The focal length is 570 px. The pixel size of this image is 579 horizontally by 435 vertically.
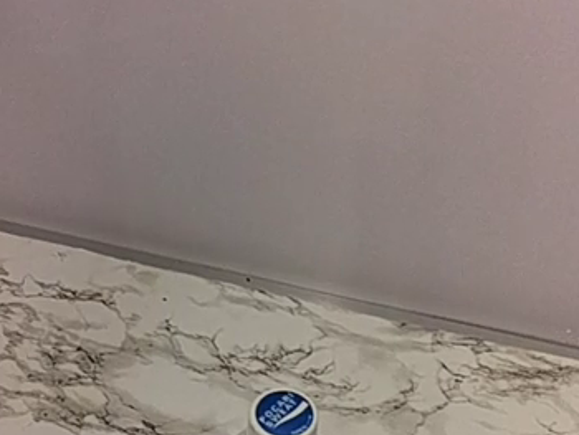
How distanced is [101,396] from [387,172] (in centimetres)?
32.8

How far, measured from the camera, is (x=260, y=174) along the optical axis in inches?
21.75

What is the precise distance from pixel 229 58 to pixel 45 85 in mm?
210

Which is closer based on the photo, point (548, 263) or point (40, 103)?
point (548, 263)

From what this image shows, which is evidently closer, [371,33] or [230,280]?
[371,33]

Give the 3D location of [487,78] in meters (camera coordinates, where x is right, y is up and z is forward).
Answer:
(0.162, 0.116, 0.444)

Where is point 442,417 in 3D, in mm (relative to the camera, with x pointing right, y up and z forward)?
(138, -176, 476)

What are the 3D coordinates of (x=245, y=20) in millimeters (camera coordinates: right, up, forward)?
(-36, 168, 468)

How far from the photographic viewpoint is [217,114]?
52.7 cm

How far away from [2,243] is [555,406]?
641 millimetres

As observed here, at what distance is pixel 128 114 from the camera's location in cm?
55.1

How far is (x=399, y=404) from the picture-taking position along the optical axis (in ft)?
1.598

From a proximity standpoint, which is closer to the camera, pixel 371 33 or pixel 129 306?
pixel 371 33

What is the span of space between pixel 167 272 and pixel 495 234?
0.344m

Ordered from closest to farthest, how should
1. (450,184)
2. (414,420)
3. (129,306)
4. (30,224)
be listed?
(414,420) < (450,184) < (129,306) < (30,224)

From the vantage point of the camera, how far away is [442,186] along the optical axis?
1.673 feet

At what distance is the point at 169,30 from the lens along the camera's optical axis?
0.490 metres

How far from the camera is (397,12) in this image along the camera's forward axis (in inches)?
17.07

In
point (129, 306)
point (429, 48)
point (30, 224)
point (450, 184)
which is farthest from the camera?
point (30, 224)

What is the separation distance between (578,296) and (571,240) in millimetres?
72

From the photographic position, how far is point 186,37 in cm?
49.0

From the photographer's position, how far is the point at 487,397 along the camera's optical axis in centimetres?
49.6

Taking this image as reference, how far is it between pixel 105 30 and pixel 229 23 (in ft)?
0.411
